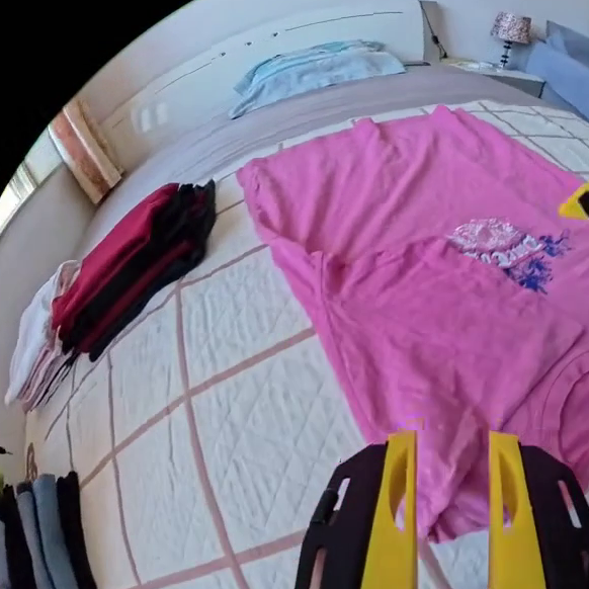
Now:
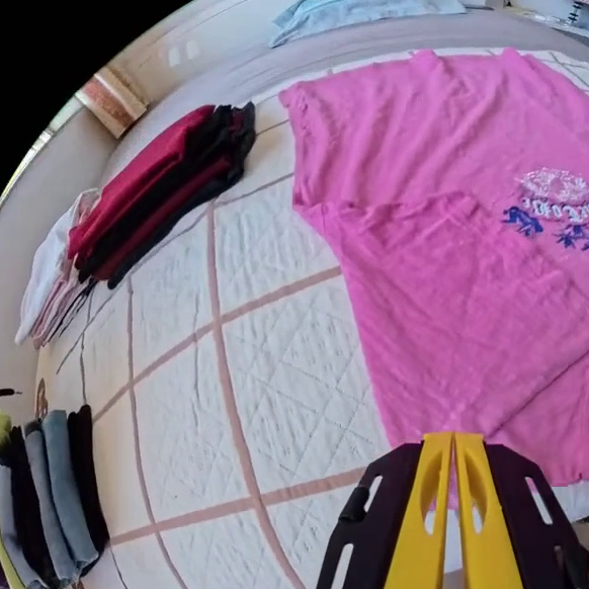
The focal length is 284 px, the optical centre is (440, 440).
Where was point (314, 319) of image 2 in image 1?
[271, 388]
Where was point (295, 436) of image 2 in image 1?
[261, 498]
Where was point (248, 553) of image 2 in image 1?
out of view
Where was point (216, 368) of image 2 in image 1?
[189, 438]
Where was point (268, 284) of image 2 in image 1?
[230, 359]
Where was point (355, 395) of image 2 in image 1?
[312, 455]
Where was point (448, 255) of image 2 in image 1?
[387, 315]
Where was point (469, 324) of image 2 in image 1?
[409, 377]
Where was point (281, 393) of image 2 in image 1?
[247, 458]
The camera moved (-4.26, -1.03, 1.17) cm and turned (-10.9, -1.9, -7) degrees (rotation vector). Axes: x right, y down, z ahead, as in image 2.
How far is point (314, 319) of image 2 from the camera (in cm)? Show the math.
Same point in image 1: (271, 388)
Lens distortion: too large to triangulate
Estimated depth ≈ 29.2 cm
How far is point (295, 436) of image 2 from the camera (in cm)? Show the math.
Same point in image 1: (261, 498)
Lens distortion: too large to triangulate
Estimated depth ≈ 29.3 cm
